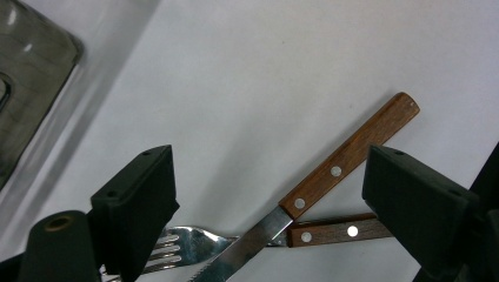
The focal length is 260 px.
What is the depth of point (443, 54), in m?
0.154
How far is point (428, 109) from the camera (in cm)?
15.4
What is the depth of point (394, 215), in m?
0.084
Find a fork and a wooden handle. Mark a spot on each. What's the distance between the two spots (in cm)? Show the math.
Fork: at (187, 244), depth ≈ 15.2 cm
Wooden handle: at (399, 109), depth ≈ 14.6 cm
Offset across the image ≈ 14.7 cm
Depth offset = 15.2 - 14.6 = 0.6 cm
Distance = sqrt(offset across the image^2 + depth offset^2) = sqrt(14.7^2 + 0.6^2) = 14.7 cm
